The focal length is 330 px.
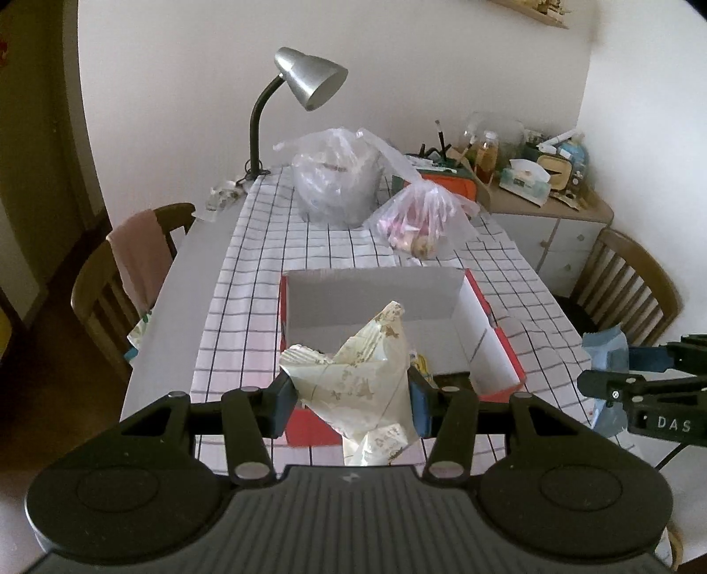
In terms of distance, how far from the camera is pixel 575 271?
106.6 cm

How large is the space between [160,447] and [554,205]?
3.957ft

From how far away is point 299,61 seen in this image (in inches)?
24.08

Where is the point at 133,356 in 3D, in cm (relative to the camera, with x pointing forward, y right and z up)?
(70.5, -55.4, -16.1)

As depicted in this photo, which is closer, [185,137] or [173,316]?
[173,316]

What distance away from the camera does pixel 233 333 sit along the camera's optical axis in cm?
50.0

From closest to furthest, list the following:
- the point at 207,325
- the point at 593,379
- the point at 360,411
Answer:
the point at 360,411, the point at 593,379, the point at 207,325

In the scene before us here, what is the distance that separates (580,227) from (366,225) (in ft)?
2.628

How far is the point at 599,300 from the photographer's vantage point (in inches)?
39.28

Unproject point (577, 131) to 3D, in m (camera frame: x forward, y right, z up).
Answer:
(1.006, 0.945, 0.674)

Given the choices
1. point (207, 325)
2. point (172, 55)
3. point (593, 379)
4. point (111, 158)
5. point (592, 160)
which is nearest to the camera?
point (593, 379)

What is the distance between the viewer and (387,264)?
0.656m

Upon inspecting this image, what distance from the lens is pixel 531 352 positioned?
49.9 centimetres

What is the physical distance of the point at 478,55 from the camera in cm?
82.5

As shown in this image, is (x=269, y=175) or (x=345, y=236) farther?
(x=269, y=175)

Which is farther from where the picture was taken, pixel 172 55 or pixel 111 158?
pixel 111 158

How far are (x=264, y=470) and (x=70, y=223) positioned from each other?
2827 mm

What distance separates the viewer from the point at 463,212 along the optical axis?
0.616 metres

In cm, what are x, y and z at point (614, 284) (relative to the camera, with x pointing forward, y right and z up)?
(92.5, 96.8, 3.6)

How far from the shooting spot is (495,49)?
31.74 inches

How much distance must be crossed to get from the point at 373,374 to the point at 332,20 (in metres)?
1.024

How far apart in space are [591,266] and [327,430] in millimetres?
1202

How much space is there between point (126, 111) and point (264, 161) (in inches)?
20.70
